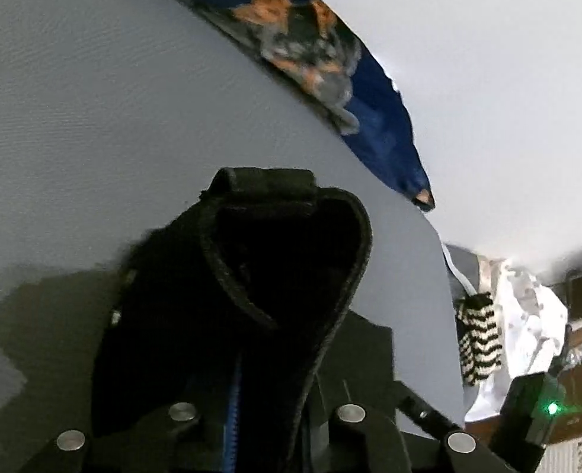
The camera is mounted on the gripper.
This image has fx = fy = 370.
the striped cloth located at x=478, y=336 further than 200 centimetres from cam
No
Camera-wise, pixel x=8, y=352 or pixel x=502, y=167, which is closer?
pixel x=8, y=352
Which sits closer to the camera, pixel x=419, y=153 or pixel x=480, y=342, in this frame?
pixel x=419, y=153
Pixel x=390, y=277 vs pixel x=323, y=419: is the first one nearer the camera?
No
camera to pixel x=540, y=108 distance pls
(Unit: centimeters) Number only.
64
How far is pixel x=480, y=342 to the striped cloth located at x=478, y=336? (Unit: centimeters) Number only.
2
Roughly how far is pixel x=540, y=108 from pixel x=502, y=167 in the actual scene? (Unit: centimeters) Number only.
21
